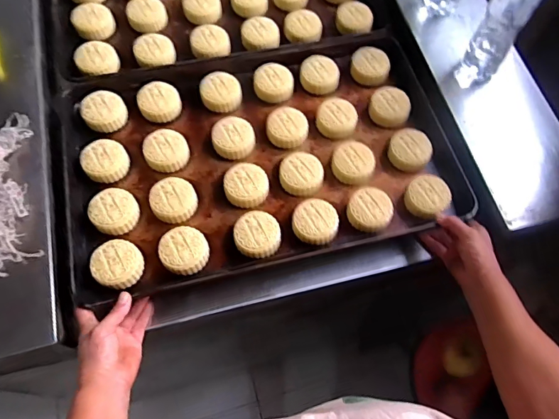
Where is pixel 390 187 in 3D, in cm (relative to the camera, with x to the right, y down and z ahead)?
(18.3, -3.4, 70.2)

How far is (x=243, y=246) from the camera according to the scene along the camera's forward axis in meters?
0.62

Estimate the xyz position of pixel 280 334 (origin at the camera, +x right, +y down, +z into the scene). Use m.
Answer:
(0.007, 0.416, 1.399)

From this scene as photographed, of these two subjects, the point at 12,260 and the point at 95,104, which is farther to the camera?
the point at 95,104

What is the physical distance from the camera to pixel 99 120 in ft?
2.41

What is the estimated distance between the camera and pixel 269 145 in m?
0.74

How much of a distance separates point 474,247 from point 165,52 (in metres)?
0.61

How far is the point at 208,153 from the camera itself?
73.0 cm

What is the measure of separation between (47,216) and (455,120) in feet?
2.14

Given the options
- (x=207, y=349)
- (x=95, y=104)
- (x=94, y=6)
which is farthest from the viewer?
(x=207, y=349)

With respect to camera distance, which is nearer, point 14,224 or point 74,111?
point 14,224

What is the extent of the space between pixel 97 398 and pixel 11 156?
1.349 ft

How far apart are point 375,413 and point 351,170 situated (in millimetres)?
409

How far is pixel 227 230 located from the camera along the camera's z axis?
2.156 ft

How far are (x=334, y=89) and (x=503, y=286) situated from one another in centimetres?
44.0

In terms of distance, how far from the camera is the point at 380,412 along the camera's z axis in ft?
1.12

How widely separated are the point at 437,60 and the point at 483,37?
0.514ft

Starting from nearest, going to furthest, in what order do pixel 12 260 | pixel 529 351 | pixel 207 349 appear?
pixel 529 351 < pixel 12 260 < pixel 207 349

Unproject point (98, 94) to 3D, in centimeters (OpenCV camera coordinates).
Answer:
(-29.8, -18.8, 75.8)

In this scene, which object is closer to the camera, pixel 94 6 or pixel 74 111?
pixel 74 111

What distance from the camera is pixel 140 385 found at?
1.32 metres

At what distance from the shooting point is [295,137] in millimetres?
721

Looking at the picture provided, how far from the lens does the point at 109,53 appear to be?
799 millimetres
